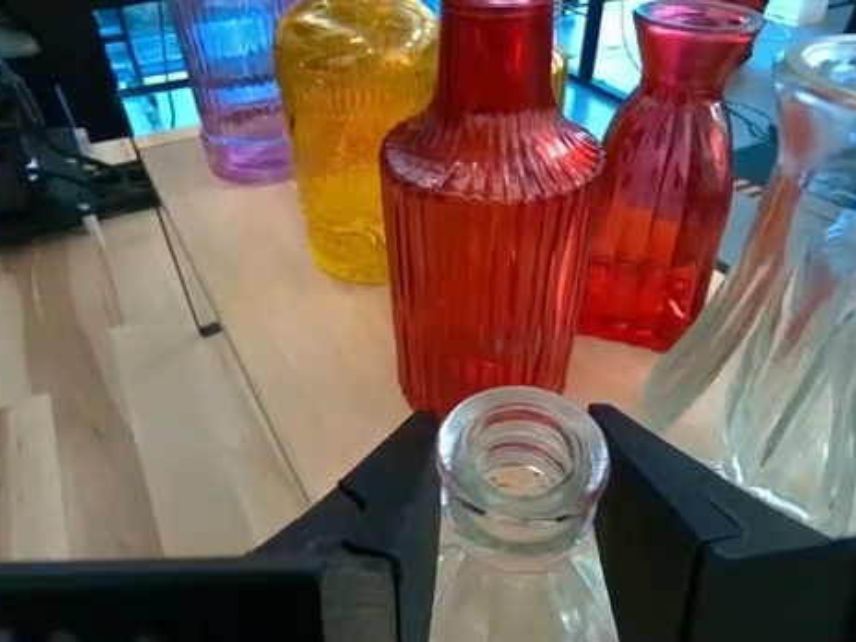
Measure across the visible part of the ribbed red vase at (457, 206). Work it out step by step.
Real span ≈ 5.4 cm
Endpoints: (384, 213), (590, 196)
Apparent span = √((590 - 384)² + (213 - 196)²) = 207 px
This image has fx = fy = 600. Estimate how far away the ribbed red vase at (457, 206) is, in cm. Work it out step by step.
Depth = focal length × real span / apparent span = 600 × 5.4 / 207 = 15.7 cm
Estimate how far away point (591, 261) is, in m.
0.213
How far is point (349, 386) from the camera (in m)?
0.212
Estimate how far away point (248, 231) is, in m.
0.287
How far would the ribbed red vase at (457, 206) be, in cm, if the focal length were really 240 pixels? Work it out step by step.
Depth = focal length × real span / apparent span = 240 × 5.4 / 207 = 6.3 cm
